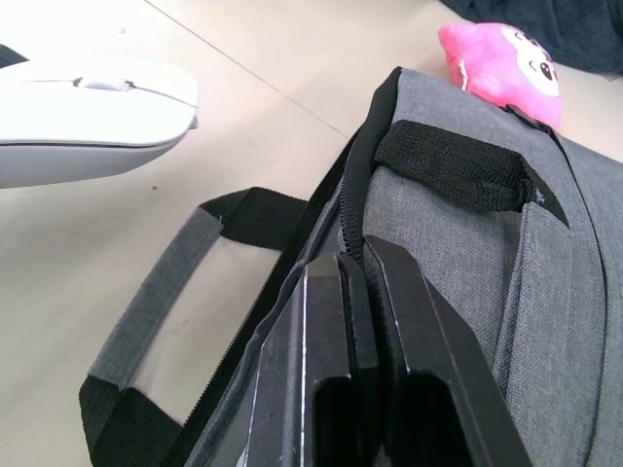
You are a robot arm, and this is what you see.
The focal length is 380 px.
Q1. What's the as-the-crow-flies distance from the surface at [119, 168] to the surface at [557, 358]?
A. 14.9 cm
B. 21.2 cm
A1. A.

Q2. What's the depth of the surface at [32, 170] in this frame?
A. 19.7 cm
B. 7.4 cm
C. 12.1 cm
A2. C.

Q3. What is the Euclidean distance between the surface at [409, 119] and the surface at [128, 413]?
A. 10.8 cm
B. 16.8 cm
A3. B.

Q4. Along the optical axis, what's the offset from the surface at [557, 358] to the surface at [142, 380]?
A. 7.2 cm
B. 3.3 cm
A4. A.

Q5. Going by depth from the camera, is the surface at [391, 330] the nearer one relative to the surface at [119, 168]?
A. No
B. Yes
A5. B.

